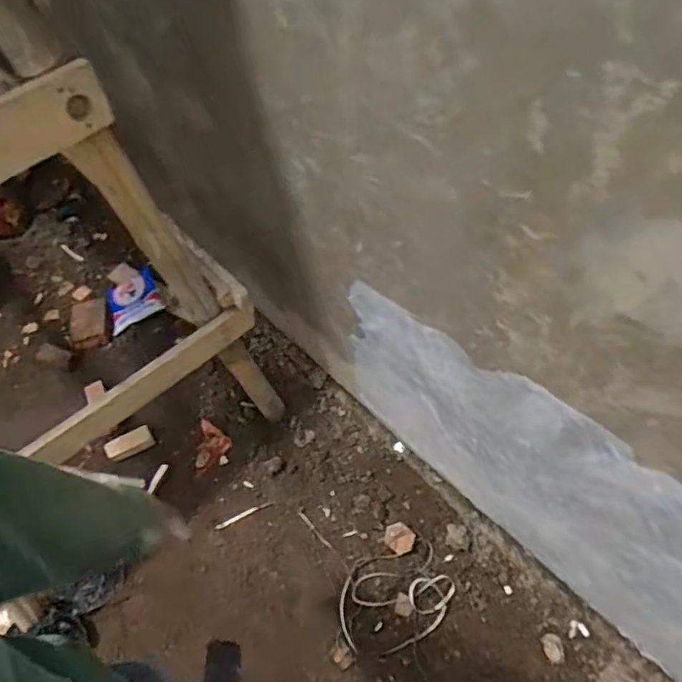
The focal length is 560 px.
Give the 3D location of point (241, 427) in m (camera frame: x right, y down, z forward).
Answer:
(-0.254, 0.222, 1.443)

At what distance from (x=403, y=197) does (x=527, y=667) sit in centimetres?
102.4

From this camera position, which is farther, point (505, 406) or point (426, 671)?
point (426, 671)

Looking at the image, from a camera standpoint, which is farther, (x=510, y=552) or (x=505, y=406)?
(x=510, y=552)

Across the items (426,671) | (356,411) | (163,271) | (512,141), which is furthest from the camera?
(356,411)

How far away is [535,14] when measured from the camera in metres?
0.48

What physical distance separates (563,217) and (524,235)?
0.06 metres

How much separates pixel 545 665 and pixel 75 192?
5.749 feet

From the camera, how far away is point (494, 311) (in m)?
0.76

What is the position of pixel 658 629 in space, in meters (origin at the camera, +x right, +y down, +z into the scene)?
(0.563, 0.512, 0.986)

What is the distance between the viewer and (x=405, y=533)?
1306 mm

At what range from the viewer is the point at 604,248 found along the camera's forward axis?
21.75 inches

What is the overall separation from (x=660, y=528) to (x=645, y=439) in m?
0.18

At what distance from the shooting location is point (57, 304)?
1608mm

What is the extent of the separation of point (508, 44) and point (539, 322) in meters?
0.33

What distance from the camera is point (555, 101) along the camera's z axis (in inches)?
19.50

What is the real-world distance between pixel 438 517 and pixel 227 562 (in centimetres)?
50.1

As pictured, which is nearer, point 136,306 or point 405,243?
point 405,243

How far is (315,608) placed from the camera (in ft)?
4.08

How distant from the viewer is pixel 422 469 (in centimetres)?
135.4

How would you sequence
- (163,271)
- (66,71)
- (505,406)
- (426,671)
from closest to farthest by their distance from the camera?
(66,71)
(505,406)
(163,271)
(426,671)

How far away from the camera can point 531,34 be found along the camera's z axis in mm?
494

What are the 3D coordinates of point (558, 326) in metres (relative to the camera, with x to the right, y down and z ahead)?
(0.264, -0.018, 0.683)
